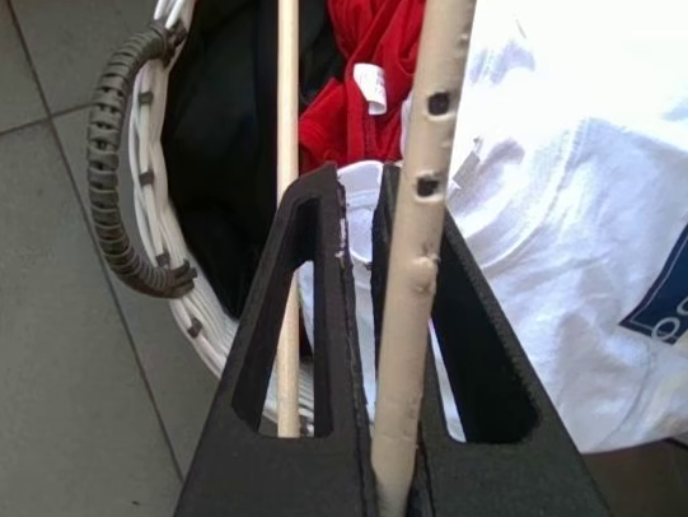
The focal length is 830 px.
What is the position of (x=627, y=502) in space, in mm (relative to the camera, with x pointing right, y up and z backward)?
(201, -174, -618)

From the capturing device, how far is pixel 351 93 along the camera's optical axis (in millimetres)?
422

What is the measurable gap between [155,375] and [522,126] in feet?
1.486

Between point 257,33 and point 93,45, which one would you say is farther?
point 93,45

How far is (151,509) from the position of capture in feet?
2.410

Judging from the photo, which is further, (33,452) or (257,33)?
(33,452)

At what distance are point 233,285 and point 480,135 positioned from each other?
16.9 cm

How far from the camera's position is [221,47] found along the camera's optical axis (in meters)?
0.434

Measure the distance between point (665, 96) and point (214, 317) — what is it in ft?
0.802

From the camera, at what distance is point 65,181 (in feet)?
2.226

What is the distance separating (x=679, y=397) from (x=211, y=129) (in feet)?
0.942

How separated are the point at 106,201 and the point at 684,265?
0.914 feet

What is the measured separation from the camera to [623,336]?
0.426 meters

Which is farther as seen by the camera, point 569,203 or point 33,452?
point 33,452

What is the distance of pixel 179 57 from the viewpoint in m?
0.426

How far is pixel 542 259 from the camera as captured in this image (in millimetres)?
385

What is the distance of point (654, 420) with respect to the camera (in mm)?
453

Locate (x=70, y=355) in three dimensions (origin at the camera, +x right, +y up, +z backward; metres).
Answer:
(-0.234, -0.082, -0.694)

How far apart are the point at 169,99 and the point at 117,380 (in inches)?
14.11

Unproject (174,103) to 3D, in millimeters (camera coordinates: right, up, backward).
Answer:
(-89, 81, -425)

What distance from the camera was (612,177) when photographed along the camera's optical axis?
390 millimetres
